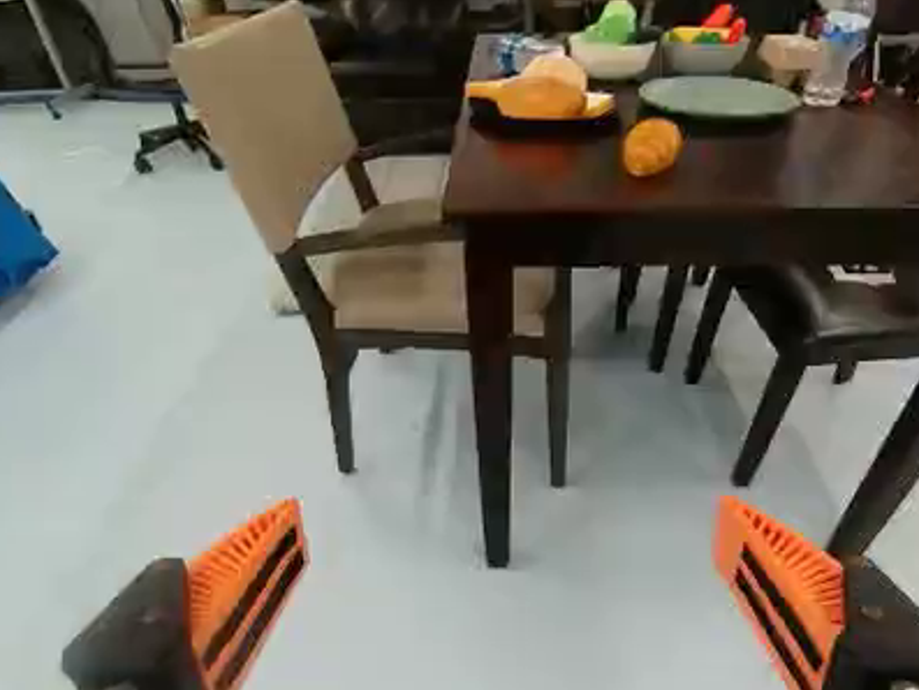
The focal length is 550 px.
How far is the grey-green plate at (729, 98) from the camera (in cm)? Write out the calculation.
True size ~ 25.7 cm
Endpoints: (642, 98), (797, 98)
Size in pixels = 797 - 642 = 155 px
Distance from the camera = focal length * true size / size in pixels = 550 * 25.7 / 155 = 91.2 cm
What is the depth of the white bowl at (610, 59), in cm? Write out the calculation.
True size ~ 14.5 cm
Endpoints: (570, 54), (649, 64)
Size in pixels = sqrt((649 - 570)**2 + (64 - 54)**2) = 80 px
Distance from the camera = focal length * true size / size in pixels = 550 * 14.5 / 80 = 99.7 cm
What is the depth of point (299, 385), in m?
1.45
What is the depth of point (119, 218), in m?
2.30
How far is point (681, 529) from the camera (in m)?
1.10
